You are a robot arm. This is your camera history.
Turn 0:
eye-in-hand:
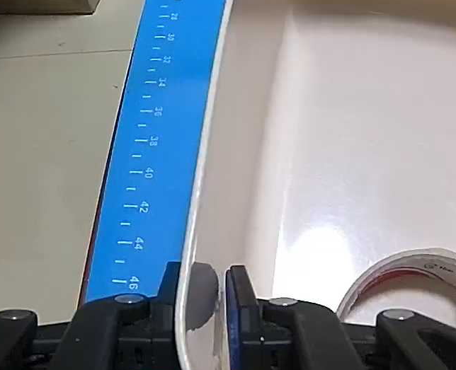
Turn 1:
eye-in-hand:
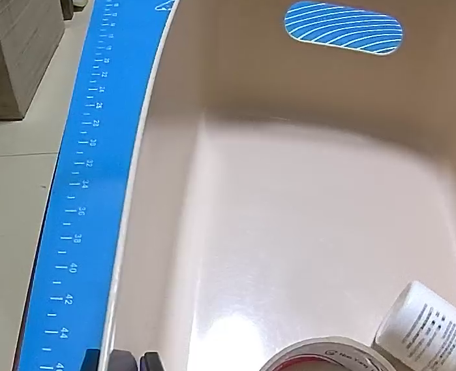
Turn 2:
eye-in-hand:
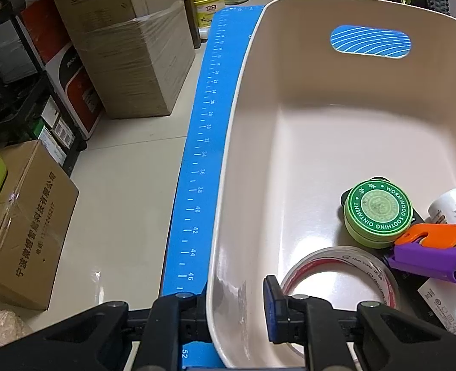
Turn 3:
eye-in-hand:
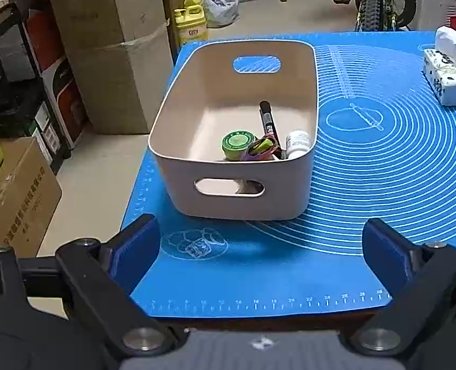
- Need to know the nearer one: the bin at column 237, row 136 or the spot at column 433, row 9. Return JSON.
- {"estimate": "bin at column 237, row 136"}
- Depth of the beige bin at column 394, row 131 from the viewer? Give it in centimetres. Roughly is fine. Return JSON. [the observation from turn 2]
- {"estimate_cm": 28}
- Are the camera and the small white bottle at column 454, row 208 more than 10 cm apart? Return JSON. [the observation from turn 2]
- {"estimate": true}
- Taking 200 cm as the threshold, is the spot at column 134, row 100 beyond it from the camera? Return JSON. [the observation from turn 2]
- {"estimate": false}
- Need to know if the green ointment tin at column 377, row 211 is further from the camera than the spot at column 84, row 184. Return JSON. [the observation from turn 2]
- {"estimate": false}
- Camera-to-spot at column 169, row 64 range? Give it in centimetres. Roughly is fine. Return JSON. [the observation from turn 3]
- {"estimate_cm": 156}
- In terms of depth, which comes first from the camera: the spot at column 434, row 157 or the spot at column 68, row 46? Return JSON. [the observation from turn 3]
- {"estimate": "spot at column 434, row 157"}
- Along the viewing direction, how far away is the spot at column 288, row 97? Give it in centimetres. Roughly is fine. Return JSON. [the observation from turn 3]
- {"estimate_cm": 67}
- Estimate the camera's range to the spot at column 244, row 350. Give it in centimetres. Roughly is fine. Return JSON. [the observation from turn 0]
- {"estimate_cm": 9}
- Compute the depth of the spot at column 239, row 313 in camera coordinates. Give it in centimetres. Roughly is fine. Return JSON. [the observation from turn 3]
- {"estimate_cm": 42}
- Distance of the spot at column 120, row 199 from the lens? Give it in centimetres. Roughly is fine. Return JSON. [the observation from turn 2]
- {"estimate_cm": 87}
